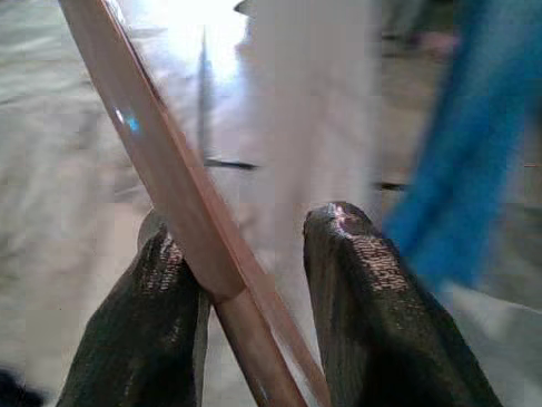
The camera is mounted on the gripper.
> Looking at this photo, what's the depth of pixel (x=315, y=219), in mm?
92
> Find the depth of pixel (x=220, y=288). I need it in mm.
72
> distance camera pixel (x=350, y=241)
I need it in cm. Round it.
8
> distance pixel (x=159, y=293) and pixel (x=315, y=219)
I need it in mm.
38
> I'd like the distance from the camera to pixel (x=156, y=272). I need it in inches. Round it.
3
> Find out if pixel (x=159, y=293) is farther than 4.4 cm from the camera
yep
